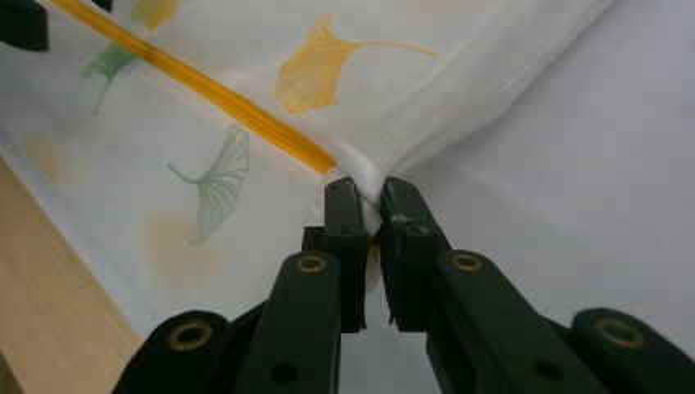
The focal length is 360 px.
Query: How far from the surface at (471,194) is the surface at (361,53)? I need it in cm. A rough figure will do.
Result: 9 cm.
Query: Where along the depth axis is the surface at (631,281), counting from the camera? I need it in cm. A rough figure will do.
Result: 12 cm.
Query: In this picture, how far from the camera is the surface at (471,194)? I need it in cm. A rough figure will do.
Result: 15 cm.
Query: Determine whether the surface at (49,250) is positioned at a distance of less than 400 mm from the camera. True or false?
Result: True.
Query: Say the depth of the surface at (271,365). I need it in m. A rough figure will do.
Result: 0.05 m.
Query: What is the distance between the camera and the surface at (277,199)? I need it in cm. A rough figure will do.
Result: 17 cm.
